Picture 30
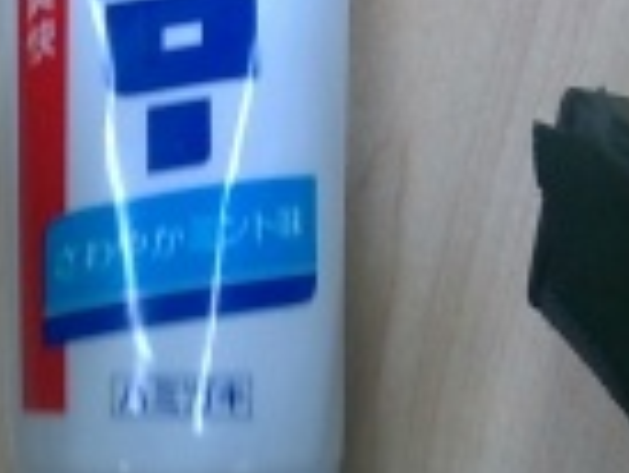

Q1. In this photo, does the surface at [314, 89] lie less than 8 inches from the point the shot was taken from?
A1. yes

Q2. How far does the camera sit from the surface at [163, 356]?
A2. 4.6 inches

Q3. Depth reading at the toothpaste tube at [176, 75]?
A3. 4.6 inches

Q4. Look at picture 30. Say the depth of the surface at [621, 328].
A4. 3.8 inches

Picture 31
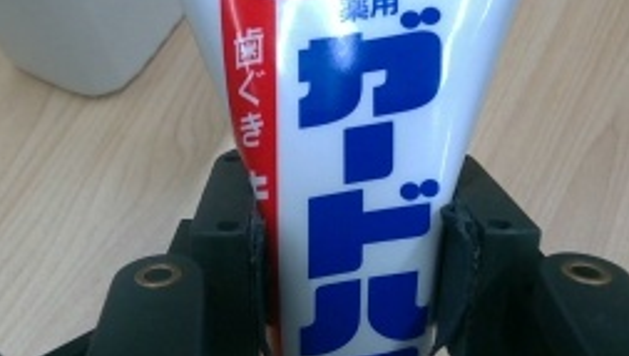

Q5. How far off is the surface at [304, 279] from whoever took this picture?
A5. 3.5 inches

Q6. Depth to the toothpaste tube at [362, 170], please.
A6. 3.4 inches

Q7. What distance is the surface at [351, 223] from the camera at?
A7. 3.4 inches

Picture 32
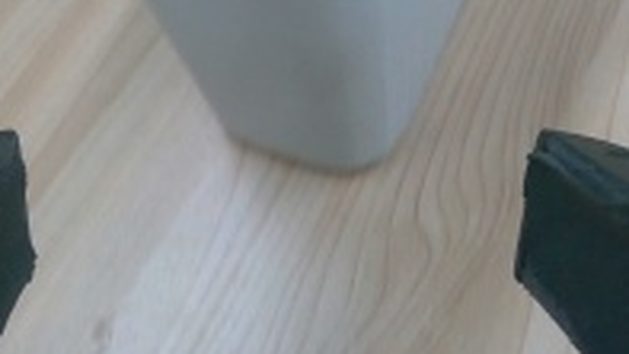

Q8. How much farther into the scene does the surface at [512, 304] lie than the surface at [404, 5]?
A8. 1.3 inches

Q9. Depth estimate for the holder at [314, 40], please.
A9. 6.7 inches

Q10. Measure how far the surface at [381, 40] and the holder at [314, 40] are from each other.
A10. 0.8 inches

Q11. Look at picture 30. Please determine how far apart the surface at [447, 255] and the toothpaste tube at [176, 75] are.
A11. 2.0 inches

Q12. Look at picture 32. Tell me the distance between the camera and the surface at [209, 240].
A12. 9.4 inches

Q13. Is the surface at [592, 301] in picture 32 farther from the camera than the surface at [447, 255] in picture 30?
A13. no

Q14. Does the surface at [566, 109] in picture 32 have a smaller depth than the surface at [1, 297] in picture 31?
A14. no

